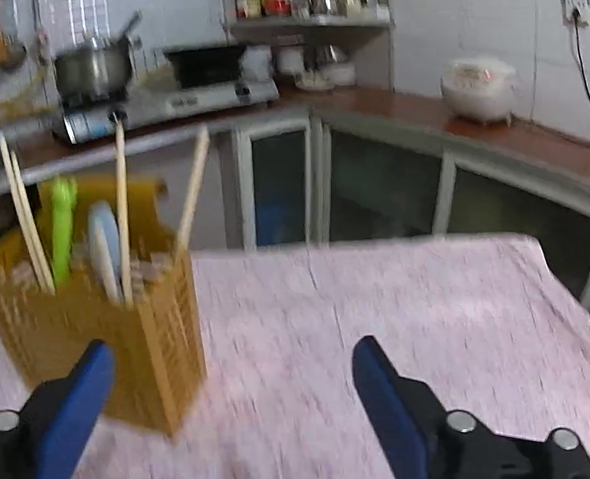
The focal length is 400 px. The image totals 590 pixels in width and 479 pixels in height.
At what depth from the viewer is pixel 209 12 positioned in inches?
59.11

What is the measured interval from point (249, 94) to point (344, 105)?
12.97 inches

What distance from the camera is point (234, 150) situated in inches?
46.47

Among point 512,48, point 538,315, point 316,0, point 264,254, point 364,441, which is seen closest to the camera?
point 364,441

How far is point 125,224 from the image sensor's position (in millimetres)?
242

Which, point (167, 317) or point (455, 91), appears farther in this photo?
point (455, 91)

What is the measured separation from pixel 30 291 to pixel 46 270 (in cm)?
6.7

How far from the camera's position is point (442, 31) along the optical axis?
1.377 metres

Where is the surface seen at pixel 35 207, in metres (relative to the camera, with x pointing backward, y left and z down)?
(-0.856, 0.653, -0.082)

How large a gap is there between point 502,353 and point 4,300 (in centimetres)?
41.3

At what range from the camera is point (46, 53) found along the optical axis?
1.073 metres

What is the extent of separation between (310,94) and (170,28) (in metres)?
0.643

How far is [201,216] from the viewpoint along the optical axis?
49.43 inches

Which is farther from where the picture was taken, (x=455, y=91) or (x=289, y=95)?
(x=289, y=95)

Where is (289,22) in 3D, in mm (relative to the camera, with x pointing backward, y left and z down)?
(-1433, -4, -869)

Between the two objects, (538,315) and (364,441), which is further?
(538,315)

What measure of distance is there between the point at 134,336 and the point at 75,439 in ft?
0.445

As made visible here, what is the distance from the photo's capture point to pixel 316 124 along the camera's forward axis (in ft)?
4.348

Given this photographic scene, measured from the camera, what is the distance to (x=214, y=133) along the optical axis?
3.812ft

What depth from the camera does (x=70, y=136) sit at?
0.864 metres

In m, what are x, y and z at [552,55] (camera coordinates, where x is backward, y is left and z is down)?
(-1.087, -0.945, -0.629)

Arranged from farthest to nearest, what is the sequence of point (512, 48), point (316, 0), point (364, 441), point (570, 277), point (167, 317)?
point (316, 0) → point (512, 48) → point (570, 277) → point (364, 441) → point (167, 317)

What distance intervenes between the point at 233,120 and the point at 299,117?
0.883ft
